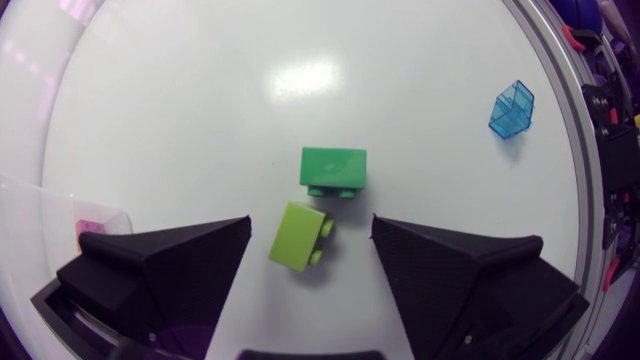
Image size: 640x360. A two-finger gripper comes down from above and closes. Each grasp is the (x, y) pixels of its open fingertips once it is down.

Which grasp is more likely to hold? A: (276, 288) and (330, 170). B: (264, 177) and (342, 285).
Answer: B

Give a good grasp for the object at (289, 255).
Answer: [[270, 219], [344, 248]]

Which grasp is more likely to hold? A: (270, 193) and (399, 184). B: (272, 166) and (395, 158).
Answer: B

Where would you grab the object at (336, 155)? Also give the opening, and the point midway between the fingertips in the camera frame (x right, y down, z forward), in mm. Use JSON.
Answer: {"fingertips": [[279, 156], [390, 194]], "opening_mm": 69, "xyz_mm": [13, 7, 129]}

